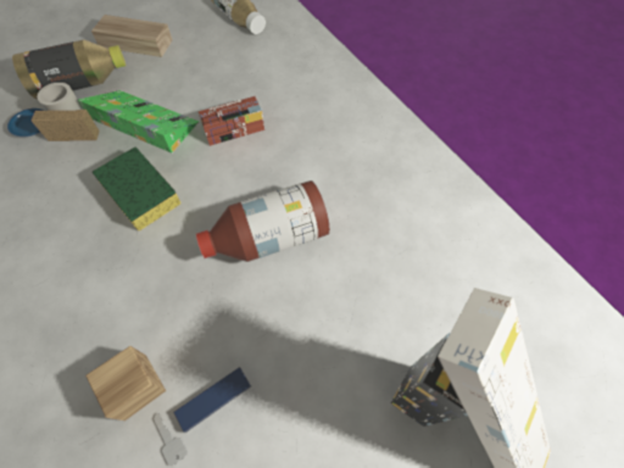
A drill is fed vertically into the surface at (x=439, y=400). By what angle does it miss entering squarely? 89 deg
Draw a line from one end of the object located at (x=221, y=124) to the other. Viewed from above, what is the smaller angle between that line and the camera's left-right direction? 22 deg
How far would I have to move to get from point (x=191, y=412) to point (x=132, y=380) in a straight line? 2.5 in
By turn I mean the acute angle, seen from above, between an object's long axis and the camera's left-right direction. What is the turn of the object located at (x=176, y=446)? 55 deg
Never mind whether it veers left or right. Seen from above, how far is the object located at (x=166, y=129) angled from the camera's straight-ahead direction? 64 deg
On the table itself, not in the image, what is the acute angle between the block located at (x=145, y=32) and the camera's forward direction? 78 deg
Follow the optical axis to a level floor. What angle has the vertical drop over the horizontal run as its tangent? 61 deg
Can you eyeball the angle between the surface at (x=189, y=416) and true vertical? 89 deg
